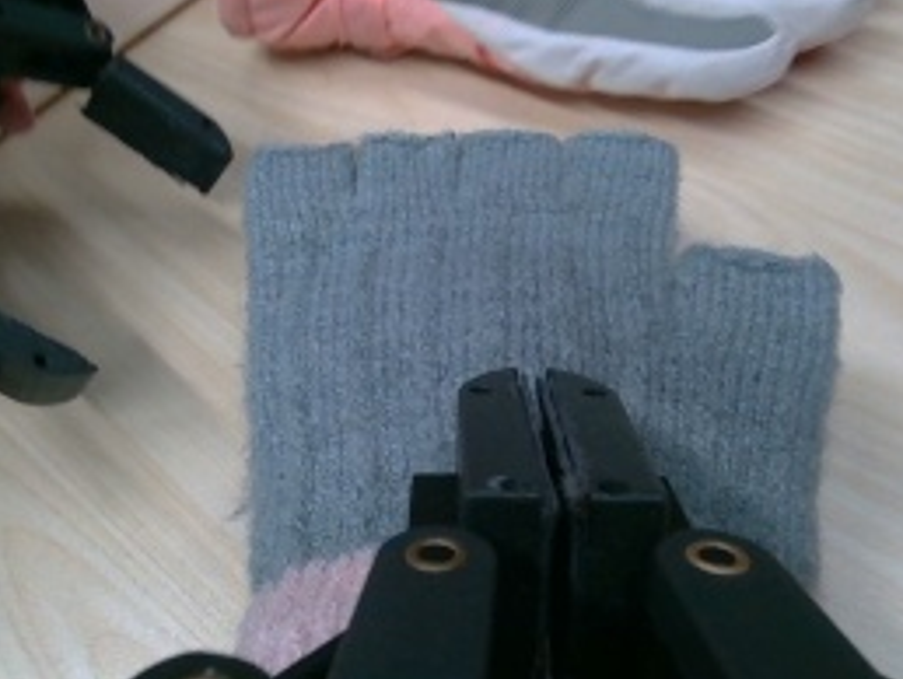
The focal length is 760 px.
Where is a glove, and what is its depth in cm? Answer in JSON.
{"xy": [652, 26], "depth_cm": 21.5}
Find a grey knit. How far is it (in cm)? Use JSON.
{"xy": [463, 257], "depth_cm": 15.2}
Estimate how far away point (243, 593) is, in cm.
17.5
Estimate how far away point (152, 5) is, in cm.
30.3
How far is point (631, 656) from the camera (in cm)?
7.6
